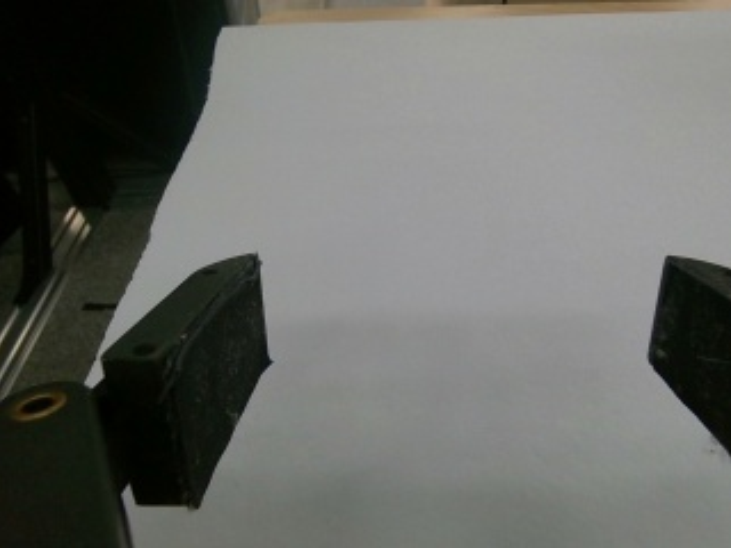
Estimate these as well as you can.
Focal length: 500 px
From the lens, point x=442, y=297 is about 169 millimetres away.
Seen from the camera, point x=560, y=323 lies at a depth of 158 millimetres.
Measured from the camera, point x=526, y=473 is 125 millimetres away.
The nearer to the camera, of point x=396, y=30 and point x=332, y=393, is point x=332, y=393.
